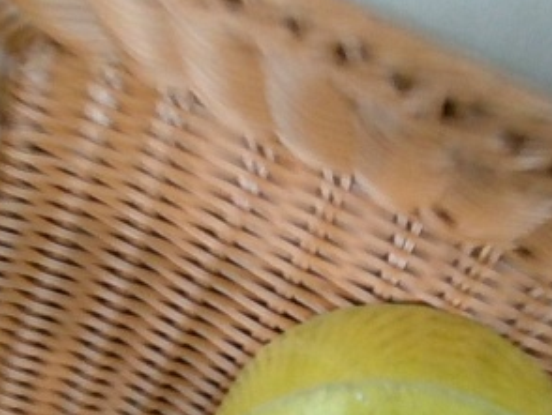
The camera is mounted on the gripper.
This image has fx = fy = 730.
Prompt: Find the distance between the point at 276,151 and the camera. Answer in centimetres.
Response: Around 20.6 centimetres.

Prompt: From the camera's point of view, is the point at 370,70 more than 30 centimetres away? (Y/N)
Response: N

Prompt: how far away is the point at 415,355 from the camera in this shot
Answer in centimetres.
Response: It's 17.7 centimetres away.

